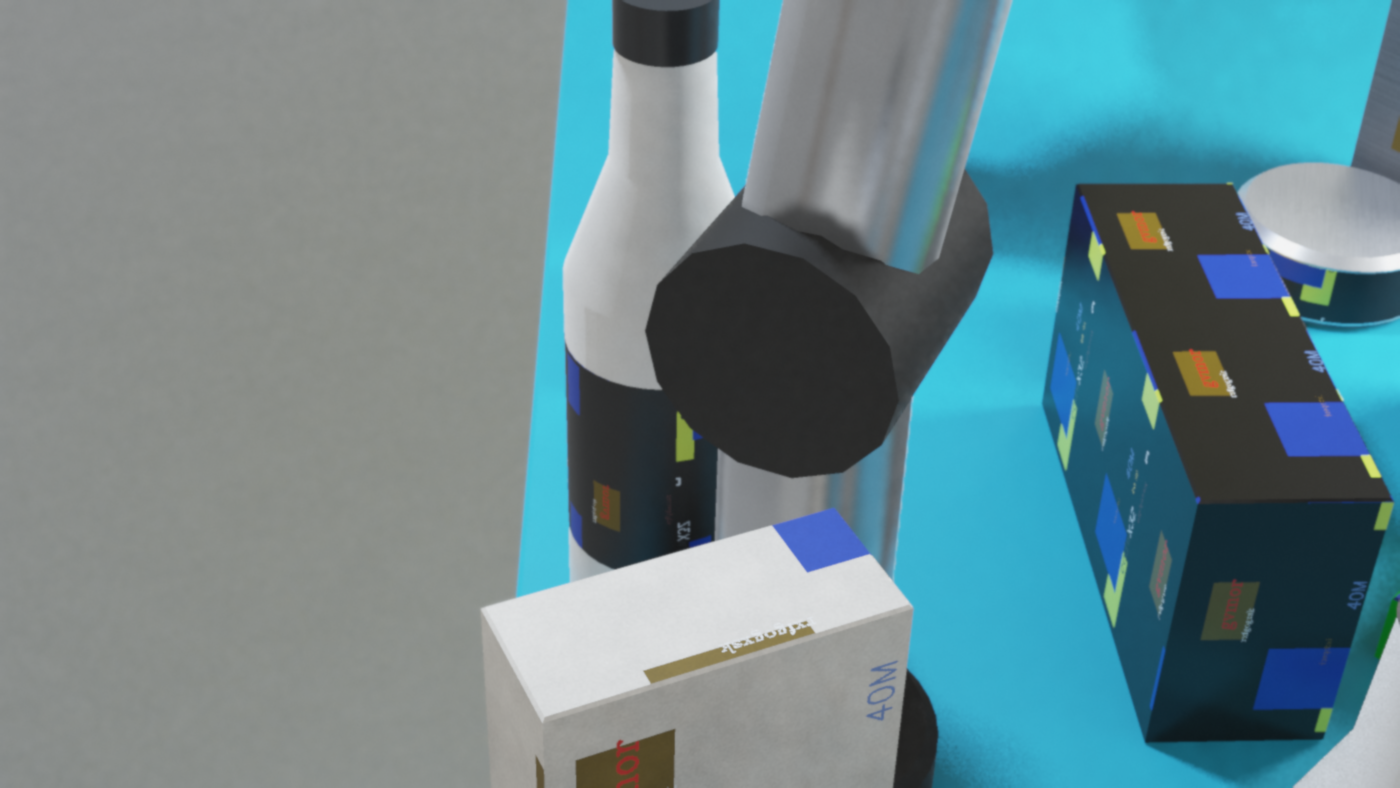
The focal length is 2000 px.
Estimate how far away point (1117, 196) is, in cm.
71.9
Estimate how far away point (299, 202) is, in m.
2.621
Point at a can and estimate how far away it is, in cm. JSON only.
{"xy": [1331, 240], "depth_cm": 82.3}
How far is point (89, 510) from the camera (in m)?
2.112
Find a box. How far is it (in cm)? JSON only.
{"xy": [1208, 466], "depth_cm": 59.4}
